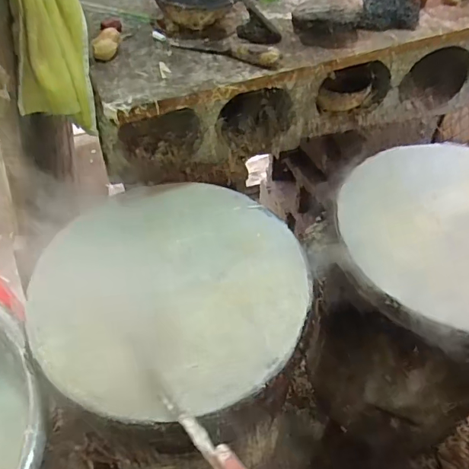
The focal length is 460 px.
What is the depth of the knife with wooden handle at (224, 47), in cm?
70.9
